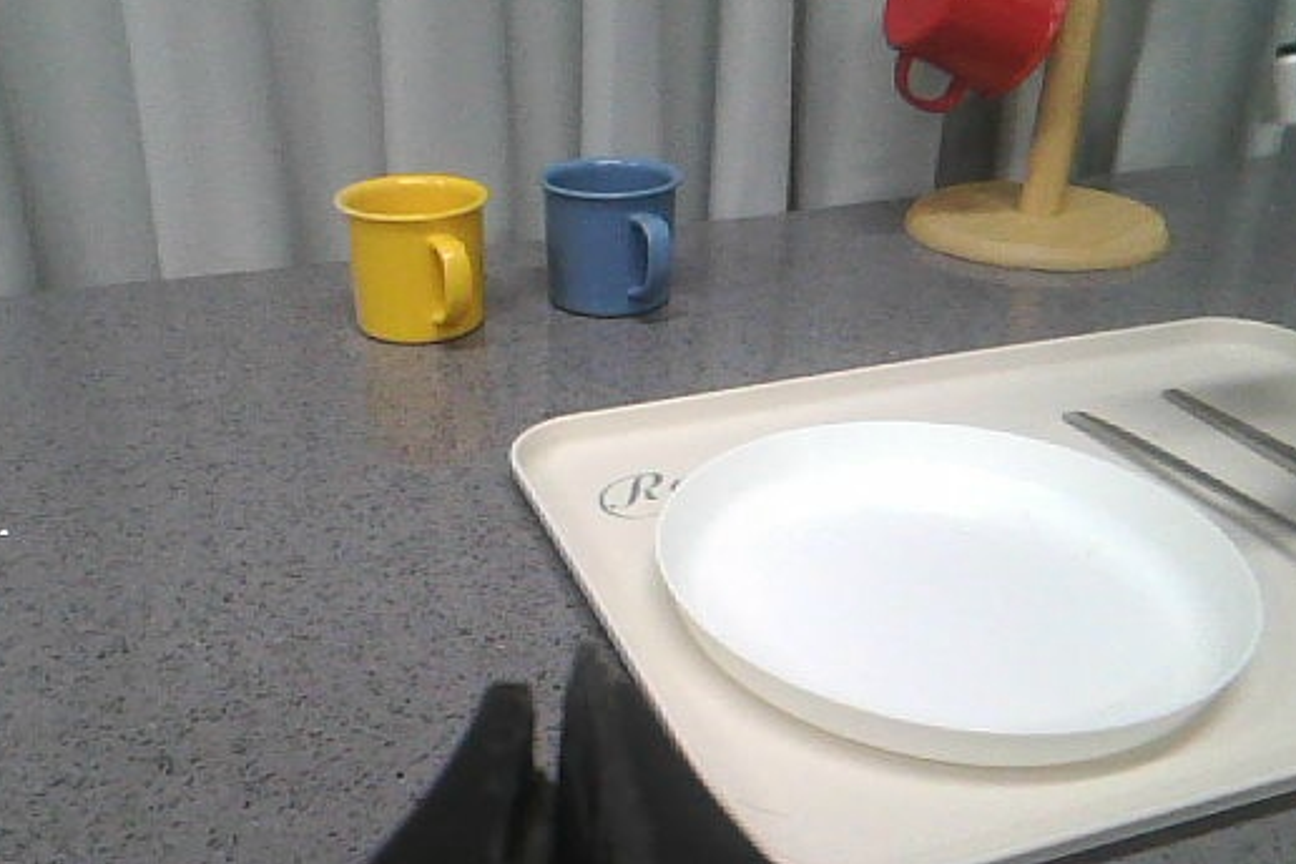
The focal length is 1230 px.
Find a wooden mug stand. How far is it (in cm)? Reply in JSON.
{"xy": [1056, 224], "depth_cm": 74.3}
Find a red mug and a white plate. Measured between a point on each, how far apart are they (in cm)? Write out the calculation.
Red mug: pixel (973, 6), depth ≈ 65.0 cm
White plate: pixel (945, 594), depth ≈ 40.7 cm
Difference in the image plane ≈ 30.0 cm
Depth difference = 65.0 - 40.7 = 24.3 cm
Total distance = √(difference in the image plane² + depth difference²) = √(30.0² + 24.3²) = 38.6 cm
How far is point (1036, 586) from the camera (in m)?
0.410
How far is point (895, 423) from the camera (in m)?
0.480
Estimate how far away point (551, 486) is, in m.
0.484
